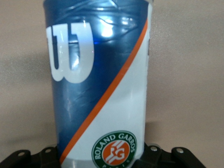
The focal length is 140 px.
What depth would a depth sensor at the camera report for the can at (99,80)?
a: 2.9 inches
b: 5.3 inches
a
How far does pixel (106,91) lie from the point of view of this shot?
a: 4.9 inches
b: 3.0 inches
b
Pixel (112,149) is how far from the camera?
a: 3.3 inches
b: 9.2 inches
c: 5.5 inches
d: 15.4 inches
a
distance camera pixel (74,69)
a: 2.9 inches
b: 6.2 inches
a
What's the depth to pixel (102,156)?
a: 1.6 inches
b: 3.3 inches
b
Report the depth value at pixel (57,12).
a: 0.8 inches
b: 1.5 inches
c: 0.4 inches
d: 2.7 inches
d
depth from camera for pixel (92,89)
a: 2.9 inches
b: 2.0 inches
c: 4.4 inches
a
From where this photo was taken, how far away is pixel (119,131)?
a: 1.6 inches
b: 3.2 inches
b
